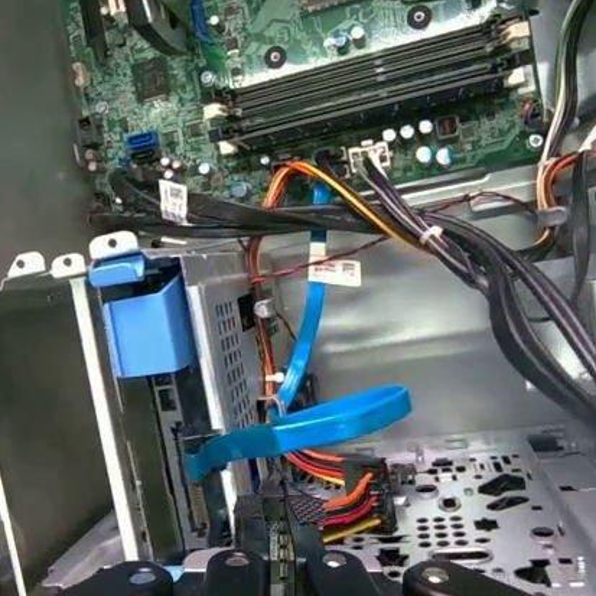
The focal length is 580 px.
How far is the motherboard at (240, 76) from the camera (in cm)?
31.3
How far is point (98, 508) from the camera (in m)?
0.288
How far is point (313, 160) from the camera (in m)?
0.300
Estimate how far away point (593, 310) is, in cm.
15.1
